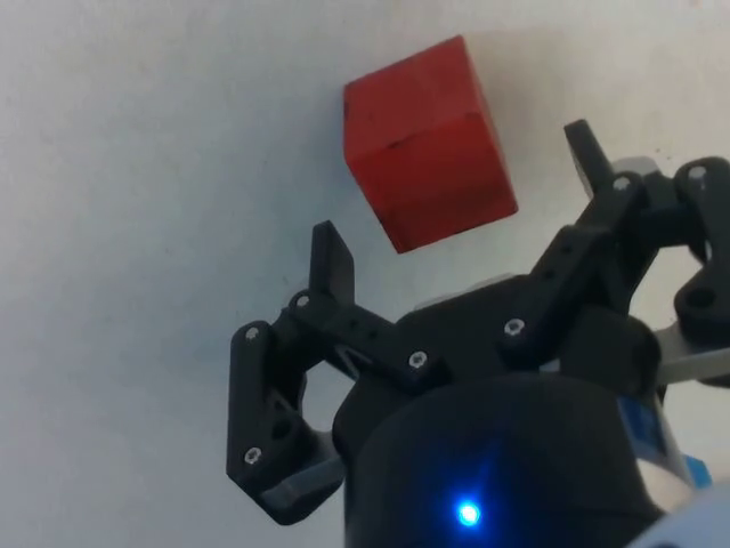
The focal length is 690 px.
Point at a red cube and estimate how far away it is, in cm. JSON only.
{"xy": [428, 144], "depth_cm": 22.2}
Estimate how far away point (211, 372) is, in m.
0.40
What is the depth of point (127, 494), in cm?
49.1
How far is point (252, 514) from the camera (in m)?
0.52
